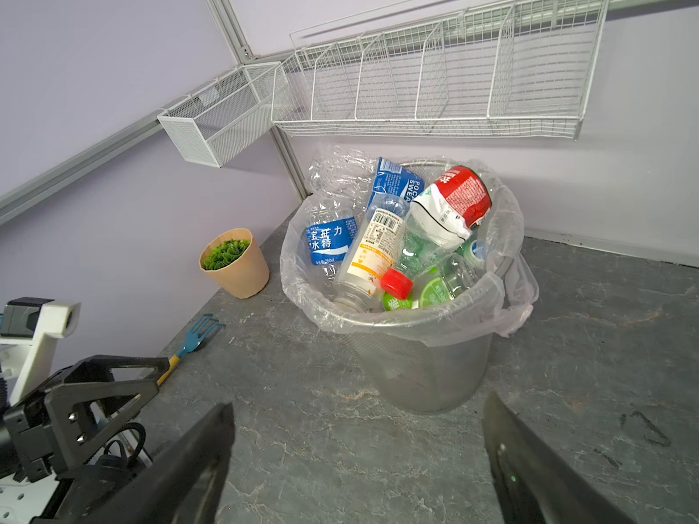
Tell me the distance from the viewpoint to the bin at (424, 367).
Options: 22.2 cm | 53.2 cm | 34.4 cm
34.4 cm
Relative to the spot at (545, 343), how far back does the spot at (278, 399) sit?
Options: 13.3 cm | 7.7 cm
7.7 cm
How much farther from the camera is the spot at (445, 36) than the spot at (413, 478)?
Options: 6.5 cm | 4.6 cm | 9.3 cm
6.5 cm
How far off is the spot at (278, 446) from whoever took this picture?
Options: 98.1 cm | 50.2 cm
50.2 cm
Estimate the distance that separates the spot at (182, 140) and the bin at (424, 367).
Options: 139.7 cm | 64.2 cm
64.2 cm
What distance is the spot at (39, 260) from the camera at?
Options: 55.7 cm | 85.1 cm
55.7 cm
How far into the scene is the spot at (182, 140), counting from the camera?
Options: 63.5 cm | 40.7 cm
63.5 cm
